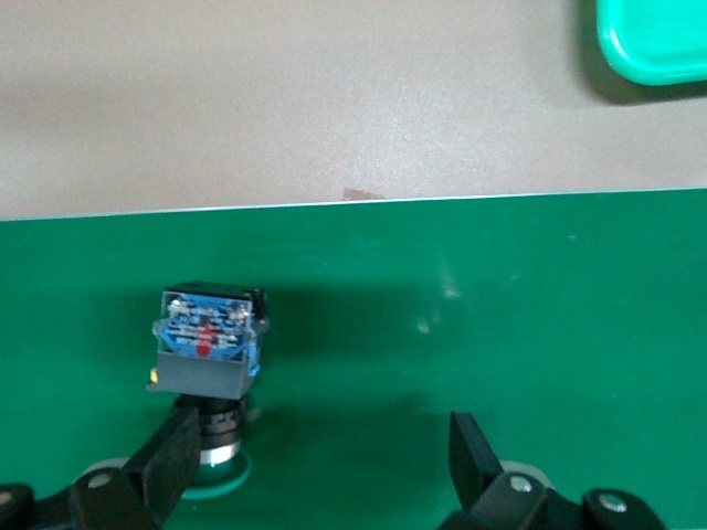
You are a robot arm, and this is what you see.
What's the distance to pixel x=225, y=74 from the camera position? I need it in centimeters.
about 24.1 cm
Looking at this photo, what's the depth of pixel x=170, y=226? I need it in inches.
about 6.9 in
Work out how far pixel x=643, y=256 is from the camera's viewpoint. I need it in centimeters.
about 17.5 cm
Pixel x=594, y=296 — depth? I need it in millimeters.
about 176 mm
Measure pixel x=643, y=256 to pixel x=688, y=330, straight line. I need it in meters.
about 0.037 m
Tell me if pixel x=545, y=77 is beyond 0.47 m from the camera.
nope
